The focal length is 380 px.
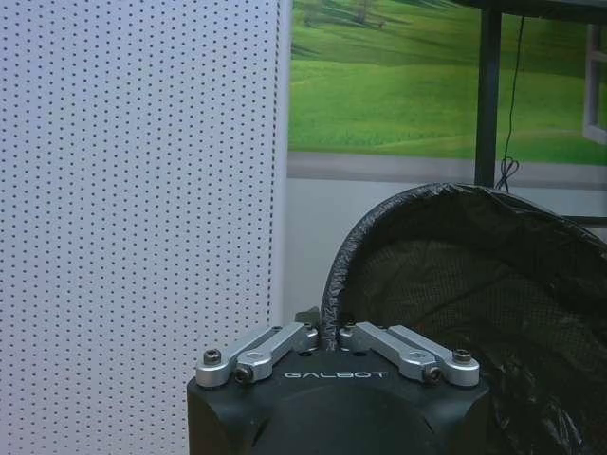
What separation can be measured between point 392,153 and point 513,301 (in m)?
0.978

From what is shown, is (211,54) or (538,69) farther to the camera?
(538,69)

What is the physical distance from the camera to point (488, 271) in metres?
0.273

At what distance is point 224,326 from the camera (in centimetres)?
63.1

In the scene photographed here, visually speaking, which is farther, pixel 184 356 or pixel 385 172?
pixel 385 172

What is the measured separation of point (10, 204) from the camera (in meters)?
0.593

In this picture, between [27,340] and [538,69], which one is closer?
[27,340]

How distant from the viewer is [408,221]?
9.84 inches

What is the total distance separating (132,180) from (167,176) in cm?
5.7

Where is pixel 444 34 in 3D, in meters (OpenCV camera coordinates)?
(0.450, -0.642, 1.195)

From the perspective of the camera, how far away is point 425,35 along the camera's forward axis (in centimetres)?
118.9

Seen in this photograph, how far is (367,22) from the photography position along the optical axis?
3.837 ft

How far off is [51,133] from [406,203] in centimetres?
61.2

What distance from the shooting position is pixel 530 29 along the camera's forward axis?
1.221 m

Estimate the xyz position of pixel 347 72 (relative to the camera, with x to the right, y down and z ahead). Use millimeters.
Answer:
(134, -505, 1168)

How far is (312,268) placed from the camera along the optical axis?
117.6 centimetres

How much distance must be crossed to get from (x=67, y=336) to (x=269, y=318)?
13.04 inches
